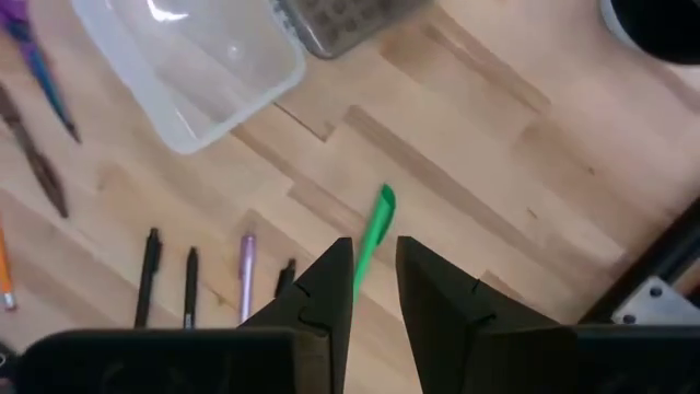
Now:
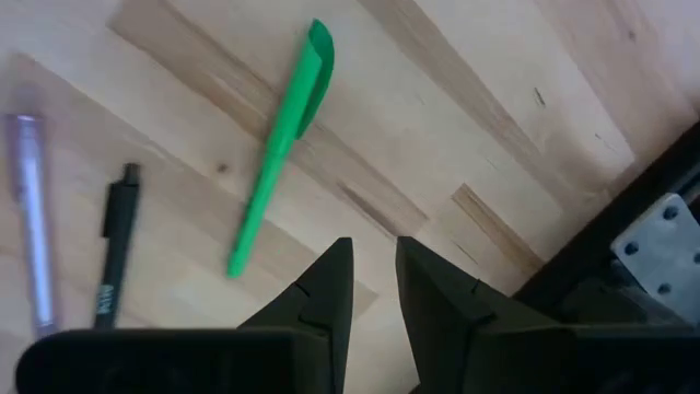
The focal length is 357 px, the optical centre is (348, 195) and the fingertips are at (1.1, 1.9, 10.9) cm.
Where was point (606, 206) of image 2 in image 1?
[610, 287]
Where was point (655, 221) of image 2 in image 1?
[645, 297]
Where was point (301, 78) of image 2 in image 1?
[378, 214]
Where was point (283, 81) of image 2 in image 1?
[370, 215]
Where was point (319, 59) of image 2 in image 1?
[388, 205]
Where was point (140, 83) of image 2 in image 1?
[299, 219]
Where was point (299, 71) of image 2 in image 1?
[377, 211]
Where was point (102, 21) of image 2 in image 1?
[284, 192]
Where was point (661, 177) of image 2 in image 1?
[648, 265]
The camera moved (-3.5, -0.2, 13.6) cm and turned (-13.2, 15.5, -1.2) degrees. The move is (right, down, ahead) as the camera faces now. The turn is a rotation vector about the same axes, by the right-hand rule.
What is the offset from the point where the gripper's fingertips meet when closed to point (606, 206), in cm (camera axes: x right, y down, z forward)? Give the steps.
Same point in image 1: (610, 287)
Lens distortion: small
Without the rotation = (610, 287) rotated by (13.2, -15.5, 1.2) degrees = (477, 199)
Disparity in x = 477 - 606 = -129 px
Pixels from centre = 477 - 348 = 129 px
Depth = (focal length * move right - pixels from centre * move ahead) / disparity = (357 * (-3.5) - 129 * 13.6) / (-129) = (-1249.5 - 1754.4) / (-129) = -3003.9 / (-129) = 23.3 cm
Right of the camera: about 17.0 cm
Down from the camera: about 0.7 cm
Offset = (right, down, depth) - fingertips = (17.0, 0.7, 23.3) - (1.1, 1.9, 10.9) = (15.9, -1.2, 12.4) cm
Between the fingers? no
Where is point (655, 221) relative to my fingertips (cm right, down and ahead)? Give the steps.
Same point in image 1: (645, 297)
Lens distortion: small
Without the rotation = (645, 297) rotated by (13.2, -15.5, 1.2) degrees = (501, 207)
Disparity in x = 501 - 655 = -154 px
Pixels from centre = 501 - 348 = 153 px
Depth = (focal length * move right - pixels from centre * move ahead) / disparity = (357 * (-3.5) - 153 * 13.6) / (-154) = (-1249.5 - 2080.8) / (-154) = -3330.3 / (-154) = 21.6 cm
Right of the camera: about 18.9 cm
Down from the camera: about 1.6 cm
Offset = (right, down, depth) - fingertips = (18.9, 1.6, 21.6) - (1.1, 1.9, 10.9) = (17.8, -0.3, 10.7) cm
Between the fingers? no
